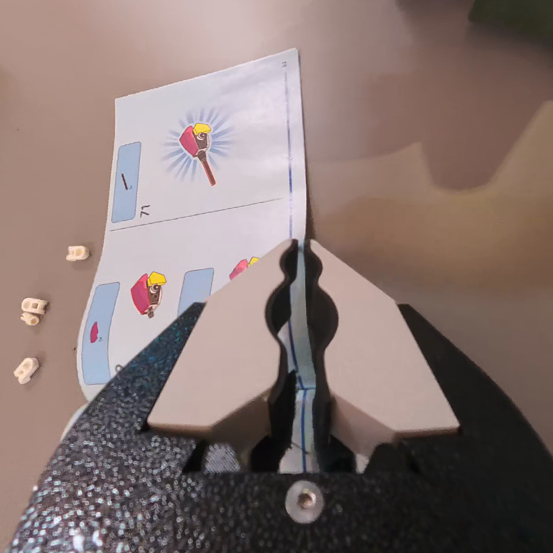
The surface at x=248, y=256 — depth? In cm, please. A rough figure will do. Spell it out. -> Seventeen centimetres
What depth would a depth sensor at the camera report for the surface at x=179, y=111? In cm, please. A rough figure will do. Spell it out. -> Twenty-one centimetres
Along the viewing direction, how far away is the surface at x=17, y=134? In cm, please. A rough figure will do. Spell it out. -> Twenty-six centimetres
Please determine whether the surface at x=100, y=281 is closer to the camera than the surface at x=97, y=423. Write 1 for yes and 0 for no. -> 0
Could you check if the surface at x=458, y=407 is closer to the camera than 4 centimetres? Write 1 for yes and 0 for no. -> 0
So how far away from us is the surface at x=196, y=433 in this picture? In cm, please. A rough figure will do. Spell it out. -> Six centimetres
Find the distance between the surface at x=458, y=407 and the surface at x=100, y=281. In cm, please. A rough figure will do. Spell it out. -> Nineteen centimetres
